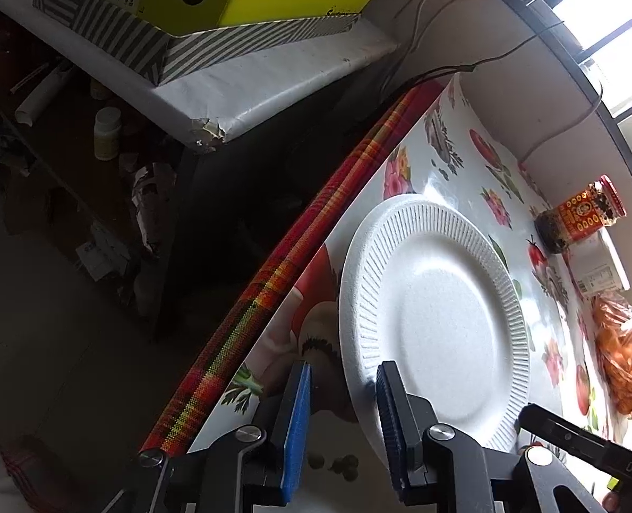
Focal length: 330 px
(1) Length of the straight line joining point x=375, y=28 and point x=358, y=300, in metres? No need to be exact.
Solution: 0.52 m
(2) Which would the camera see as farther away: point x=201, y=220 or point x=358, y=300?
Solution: point x=201, y=220
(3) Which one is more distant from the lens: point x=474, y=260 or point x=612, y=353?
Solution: point x=612, y=353
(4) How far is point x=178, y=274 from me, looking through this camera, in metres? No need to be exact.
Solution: 0.43 m
